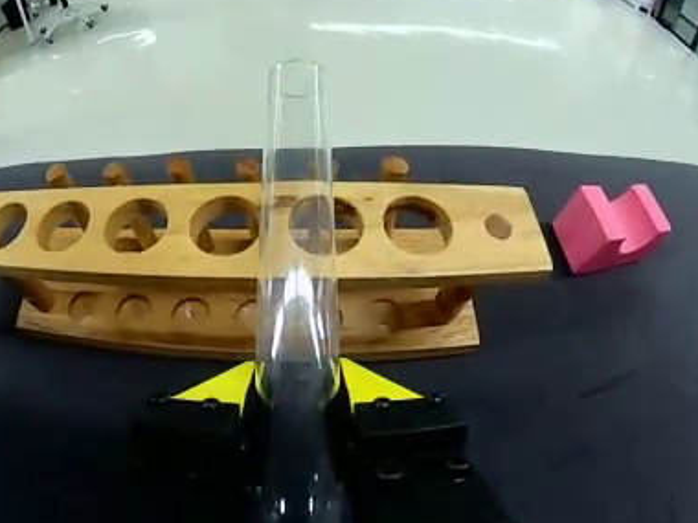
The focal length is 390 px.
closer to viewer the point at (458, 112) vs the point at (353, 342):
The point at (353, 342).
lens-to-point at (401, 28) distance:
7 ft.
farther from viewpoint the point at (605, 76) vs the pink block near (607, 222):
The point at (605, 76).
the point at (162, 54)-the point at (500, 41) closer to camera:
The point at (162, 54).
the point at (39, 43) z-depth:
6 ft.
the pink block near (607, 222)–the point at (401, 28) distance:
7 ft.
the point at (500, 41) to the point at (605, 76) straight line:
3 ft.
